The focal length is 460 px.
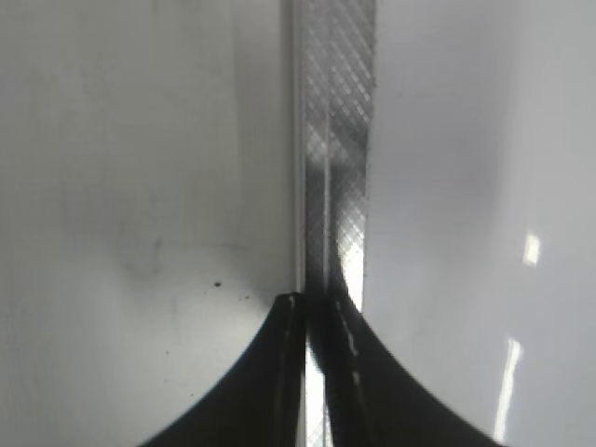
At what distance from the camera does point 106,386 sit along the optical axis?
0.448 ft

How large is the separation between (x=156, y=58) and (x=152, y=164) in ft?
0.089

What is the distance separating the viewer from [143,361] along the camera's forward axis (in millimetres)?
136

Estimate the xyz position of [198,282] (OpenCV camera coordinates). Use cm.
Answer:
(-2.9, 2.2, 13.3)

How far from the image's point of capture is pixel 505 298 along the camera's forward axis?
14.8cm

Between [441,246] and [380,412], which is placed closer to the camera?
[380,412]

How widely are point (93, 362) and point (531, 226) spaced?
5.41 inches

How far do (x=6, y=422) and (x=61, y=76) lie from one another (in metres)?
0.101

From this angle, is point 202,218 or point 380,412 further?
point 202,218

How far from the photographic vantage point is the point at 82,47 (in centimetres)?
11.0

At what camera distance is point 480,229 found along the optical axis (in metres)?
0.139

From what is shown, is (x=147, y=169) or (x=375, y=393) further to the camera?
(x=147, y=169)

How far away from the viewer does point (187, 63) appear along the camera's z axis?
112mm

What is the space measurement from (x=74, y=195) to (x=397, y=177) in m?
0.087

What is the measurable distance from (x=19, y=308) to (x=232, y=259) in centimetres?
5.8

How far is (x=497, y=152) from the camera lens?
13.5 centimetres

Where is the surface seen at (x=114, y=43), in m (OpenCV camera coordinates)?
(-0.044, -0.040, 0.111)

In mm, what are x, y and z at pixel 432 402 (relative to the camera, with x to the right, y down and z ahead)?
(21, 31, 72)

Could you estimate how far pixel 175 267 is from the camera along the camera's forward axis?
132 millimetres

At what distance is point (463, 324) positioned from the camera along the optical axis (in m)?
0.149
